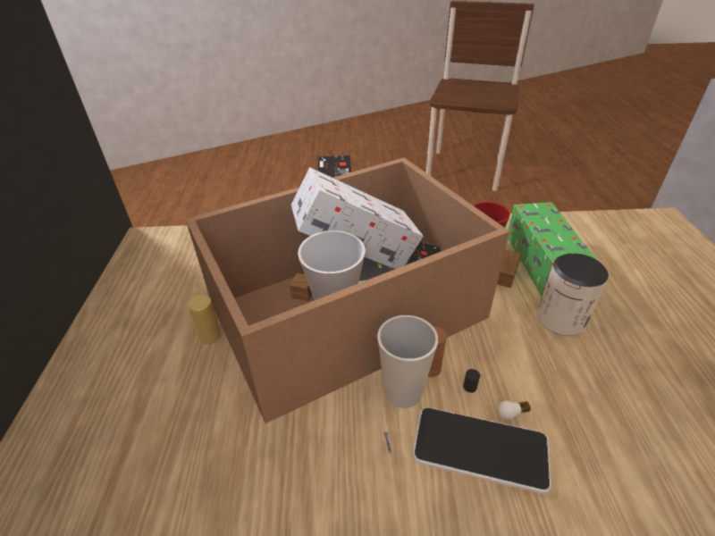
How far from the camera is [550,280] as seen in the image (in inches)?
26.53

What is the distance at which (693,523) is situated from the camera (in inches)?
19.35

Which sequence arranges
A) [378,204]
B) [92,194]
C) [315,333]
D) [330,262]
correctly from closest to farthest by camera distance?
[315,333]
[330,262]
[378,204]
[92,194]

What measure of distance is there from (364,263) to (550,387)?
12.64 inches

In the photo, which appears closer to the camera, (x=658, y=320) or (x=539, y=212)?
(x=658, y=320)

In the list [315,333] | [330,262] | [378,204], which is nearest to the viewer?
[315,333]

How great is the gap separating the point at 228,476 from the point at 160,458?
92mm

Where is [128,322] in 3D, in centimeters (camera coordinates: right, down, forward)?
(-37.2, 8.8, 73.7)

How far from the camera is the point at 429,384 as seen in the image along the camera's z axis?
0.63m

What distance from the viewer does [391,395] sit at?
1.947 feet

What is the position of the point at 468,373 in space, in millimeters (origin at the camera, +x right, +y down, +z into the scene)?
(150, 143, 613)

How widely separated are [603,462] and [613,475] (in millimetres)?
17

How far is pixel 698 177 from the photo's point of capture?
72.48 inches

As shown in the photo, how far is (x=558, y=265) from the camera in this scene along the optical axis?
2.154 ft

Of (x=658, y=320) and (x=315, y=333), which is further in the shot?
(x=658, y=320)

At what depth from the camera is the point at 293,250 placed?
777 millimetres

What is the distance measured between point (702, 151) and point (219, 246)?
197.2 centimetres

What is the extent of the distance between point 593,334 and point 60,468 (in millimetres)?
752

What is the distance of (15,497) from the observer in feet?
1.72

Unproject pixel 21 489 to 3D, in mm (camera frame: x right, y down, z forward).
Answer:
(-394, 259, 532)

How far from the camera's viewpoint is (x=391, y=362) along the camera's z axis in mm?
539

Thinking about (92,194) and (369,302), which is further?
(92,194)

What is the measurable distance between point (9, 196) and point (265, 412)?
17.74 inches
